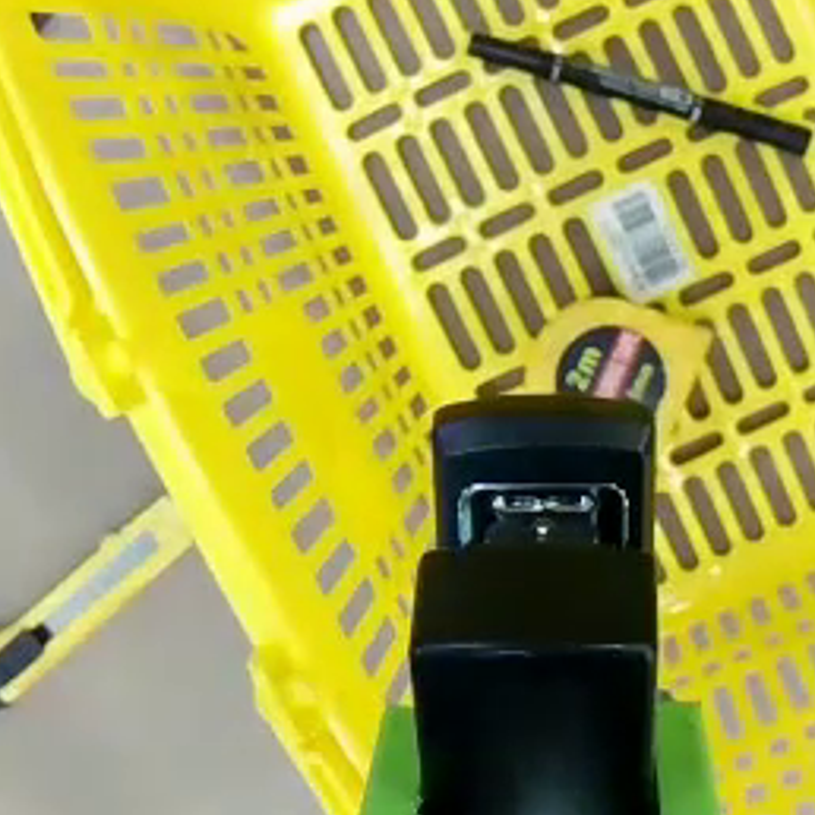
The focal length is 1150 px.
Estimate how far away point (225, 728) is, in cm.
46.5
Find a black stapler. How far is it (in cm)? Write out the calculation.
Position in the image: (535, 788)
Edges: (418, 755), (658, 747)
Apparent size = √((658 - 418)² + (755 - 747)²) = 240 px
True size ≈ 2.5 cm
Distance from the camera = focal length · true size / apparent size = 1150 · 2.5 / 240 = 12.0 cm
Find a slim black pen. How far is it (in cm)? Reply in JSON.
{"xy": [642, 90], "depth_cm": 38.8}
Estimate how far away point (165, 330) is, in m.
0.255
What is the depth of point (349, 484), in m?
0.320
